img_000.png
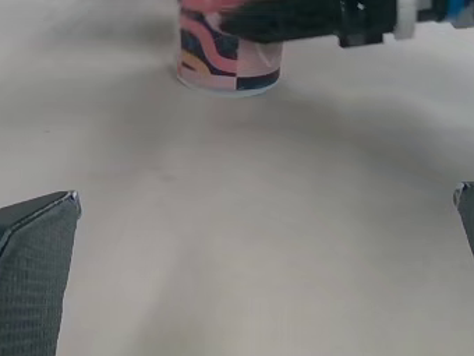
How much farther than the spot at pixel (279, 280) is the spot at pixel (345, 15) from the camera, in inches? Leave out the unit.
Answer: 3.3
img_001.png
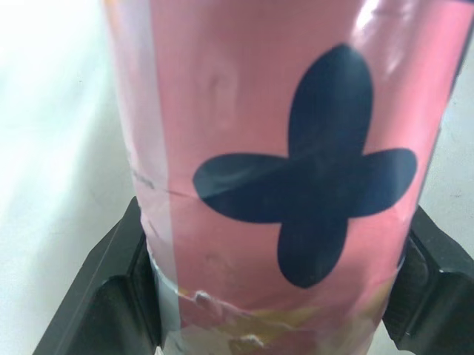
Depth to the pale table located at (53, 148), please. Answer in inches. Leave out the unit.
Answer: 5.6
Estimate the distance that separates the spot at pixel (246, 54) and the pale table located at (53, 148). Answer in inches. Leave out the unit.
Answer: 5.3
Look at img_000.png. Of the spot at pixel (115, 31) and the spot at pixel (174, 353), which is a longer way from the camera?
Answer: spot at pixel (115, 31)
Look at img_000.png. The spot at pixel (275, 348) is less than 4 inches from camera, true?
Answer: Nope
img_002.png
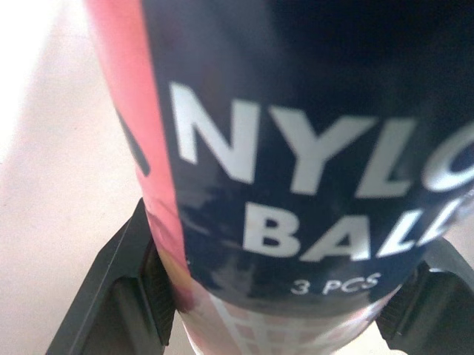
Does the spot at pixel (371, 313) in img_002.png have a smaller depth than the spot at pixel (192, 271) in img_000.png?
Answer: Yep
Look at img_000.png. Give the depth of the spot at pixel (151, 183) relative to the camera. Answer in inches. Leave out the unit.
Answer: 11.1
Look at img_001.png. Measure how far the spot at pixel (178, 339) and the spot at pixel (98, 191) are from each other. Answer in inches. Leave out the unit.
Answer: 3.6
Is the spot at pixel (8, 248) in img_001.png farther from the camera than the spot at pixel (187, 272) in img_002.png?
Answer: Yep
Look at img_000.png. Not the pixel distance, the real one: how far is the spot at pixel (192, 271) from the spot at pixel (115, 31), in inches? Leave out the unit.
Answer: 10.7
